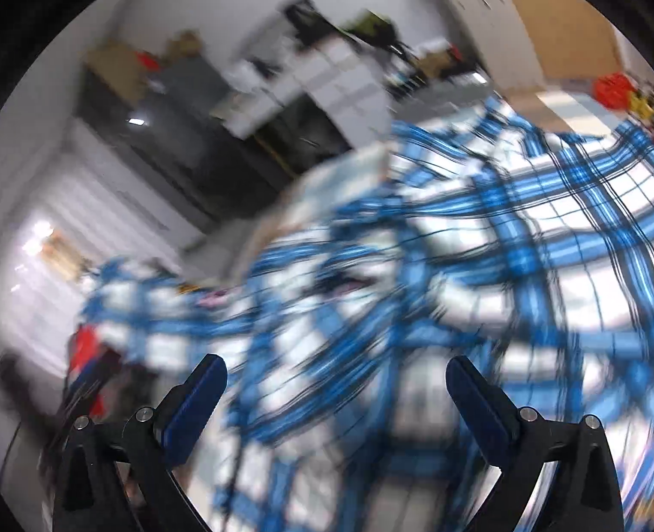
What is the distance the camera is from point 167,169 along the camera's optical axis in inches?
70.13

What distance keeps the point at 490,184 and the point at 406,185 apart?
0.266 feet

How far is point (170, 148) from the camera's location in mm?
1560

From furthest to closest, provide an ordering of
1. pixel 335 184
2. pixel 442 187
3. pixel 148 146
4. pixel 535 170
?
pixel 148 146 > pixel 335 184 > pixel 442 187 > pixel 535 170

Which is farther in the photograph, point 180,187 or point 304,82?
point 180,187

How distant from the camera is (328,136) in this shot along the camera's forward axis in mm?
1385

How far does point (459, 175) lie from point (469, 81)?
80.8 cm

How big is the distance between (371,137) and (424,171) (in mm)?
1160

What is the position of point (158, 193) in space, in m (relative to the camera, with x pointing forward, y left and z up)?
(2.050, 1.576, 0.691)

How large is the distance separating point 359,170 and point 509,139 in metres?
0.229

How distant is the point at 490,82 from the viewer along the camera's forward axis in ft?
2.075

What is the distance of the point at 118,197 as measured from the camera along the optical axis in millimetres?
2162

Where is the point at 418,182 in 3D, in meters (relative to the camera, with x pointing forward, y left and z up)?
(0.230, -0.085, 0.079)

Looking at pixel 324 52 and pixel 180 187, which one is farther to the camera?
pixel 180 187

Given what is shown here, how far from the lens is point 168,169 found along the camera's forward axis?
177.0cm

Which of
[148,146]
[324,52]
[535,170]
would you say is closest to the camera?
[535,170]

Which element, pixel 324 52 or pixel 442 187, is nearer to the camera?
pixel 442 187

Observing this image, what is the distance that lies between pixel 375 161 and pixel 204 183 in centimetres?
182.0

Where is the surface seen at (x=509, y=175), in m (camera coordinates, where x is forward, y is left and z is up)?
(0.177, -0.154, 0.079)

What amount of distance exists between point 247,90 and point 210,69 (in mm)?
655

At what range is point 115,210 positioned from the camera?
2.130 meters

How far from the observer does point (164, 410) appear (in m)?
0.064

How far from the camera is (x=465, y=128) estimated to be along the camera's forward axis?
248 mm
